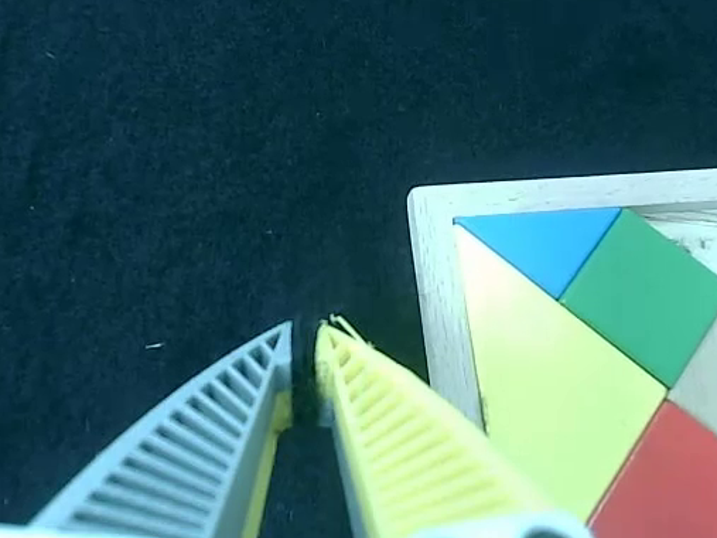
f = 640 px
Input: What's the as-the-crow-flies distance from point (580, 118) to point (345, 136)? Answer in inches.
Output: Around 2.9 inches, point to point.
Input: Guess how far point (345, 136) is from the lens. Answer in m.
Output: Roughly 0.191 meters from the viewpoint.
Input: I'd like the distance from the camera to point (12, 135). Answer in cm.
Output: Close to 17.9 centimeters.
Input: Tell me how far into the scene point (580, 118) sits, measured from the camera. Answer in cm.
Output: Roughly 20.3 centimeters from the viewpoint.
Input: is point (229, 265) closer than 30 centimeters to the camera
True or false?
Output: true
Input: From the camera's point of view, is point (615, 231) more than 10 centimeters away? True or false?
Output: true
